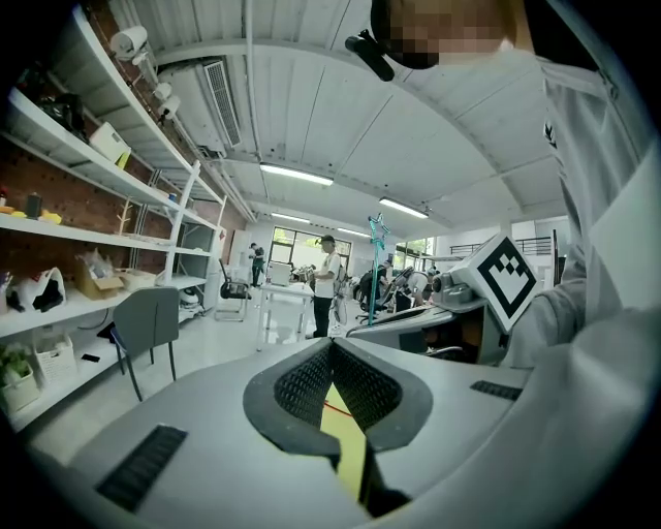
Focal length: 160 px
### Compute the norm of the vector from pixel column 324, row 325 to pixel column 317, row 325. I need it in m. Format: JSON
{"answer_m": 0.10}

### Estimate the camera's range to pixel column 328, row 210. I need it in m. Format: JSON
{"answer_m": 4.56}

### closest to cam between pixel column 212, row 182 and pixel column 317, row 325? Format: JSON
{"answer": "pixel column 317, row 325"}

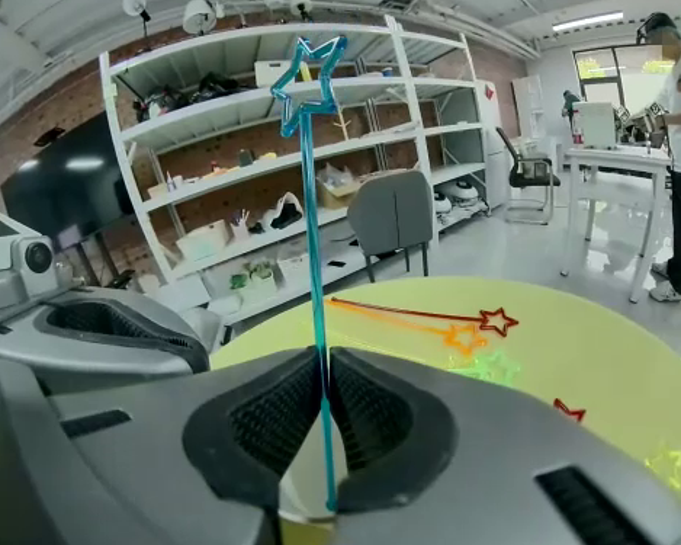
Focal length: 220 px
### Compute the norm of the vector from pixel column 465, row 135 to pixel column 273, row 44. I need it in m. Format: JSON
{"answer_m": 2.15}

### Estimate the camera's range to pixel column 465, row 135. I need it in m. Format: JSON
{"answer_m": 2.01}

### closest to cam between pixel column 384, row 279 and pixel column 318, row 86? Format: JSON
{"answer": "pixel column 318, row 86"}

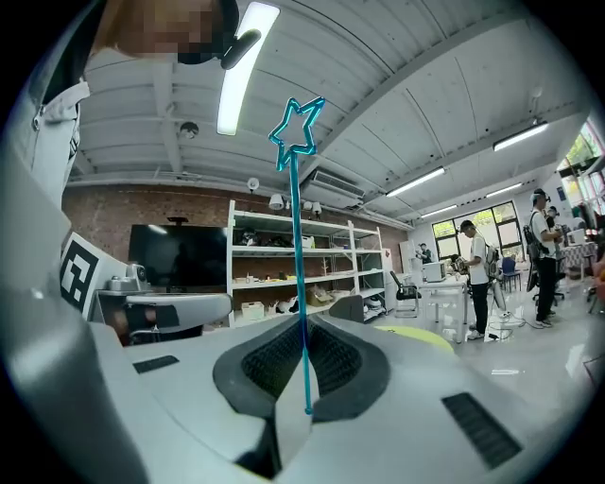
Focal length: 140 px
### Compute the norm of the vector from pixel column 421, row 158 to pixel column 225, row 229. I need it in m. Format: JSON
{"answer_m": 3.42}

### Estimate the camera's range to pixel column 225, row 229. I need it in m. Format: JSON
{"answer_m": 1.67}

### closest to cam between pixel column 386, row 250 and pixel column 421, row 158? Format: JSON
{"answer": "pixel column 421, row 158"}

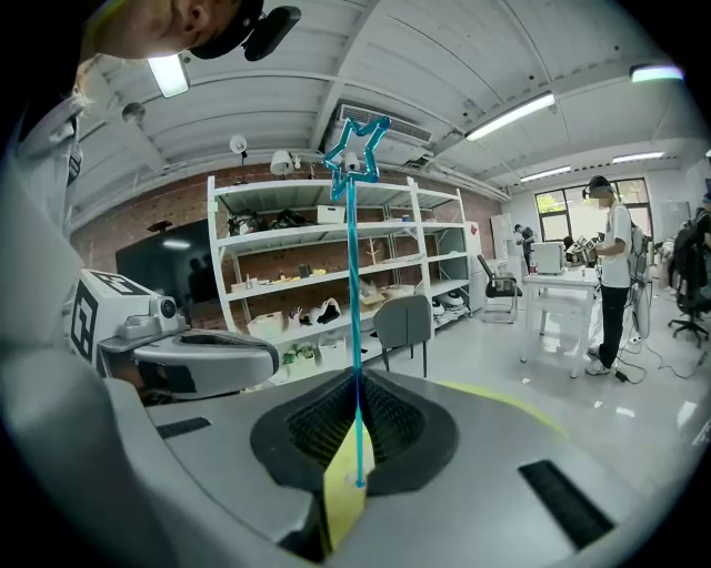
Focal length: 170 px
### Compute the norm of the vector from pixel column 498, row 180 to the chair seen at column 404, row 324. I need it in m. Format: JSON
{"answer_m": 4.87}

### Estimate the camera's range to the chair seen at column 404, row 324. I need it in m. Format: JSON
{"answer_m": 1.14}

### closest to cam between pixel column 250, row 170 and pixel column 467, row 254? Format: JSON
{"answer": "pixel column 250, row 170"}

